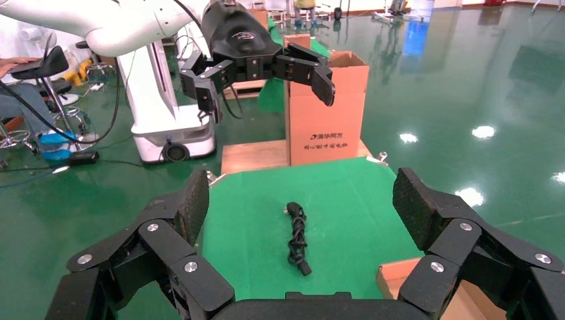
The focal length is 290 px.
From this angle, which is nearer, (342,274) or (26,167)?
(342,274)

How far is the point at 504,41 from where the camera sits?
4.29 m

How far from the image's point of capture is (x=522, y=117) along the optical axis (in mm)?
2470

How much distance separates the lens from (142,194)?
195.7 cm

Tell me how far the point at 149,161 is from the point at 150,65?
0.71m

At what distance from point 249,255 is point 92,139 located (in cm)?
251.9

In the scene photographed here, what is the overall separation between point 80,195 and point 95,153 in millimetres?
450

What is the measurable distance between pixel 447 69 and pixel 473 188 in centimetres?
230.5

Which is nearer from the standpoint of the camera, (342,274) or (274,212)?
(342,274)

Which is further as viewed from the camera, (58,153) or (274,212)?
(58,153)

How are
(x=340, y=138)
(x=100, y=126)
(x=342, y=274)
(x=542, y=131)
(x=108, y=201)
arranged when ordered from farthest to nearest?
1. (x=100, y=126)
2. (x=542, y=131)
3. (x=108, y=201)
4. (x=340, y=138)
5. (x=342, y=274)

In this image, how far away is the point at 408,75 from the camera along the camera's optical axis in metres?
3.37

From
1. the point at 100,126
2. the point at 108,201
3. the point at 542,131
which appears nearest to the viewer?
the point at 108,201

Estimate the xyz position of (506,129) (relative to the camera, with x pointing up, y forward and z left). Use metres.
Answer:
(0.270, 2.311, -1.780)

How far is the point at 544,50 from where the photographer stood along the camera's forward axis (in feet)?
12.78

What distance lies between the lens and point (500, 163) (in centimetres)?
194.1

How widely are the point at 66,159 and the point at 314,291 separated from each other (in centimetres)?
250.0

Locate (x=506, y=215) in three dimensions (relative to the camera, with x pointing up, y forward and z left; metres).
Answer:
(-0.281, 1.560, -1.205)

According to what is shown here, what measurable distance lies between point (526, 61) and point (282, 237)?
4409mm

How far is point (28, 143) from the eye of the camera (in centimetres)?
254.8

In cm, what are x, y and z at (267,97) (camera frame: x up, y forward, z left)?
(48.4, 214.9, 12.5)

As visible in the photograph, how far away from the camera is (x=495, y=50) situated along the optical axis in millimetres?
3969

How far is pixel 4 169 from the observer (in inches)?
89.58
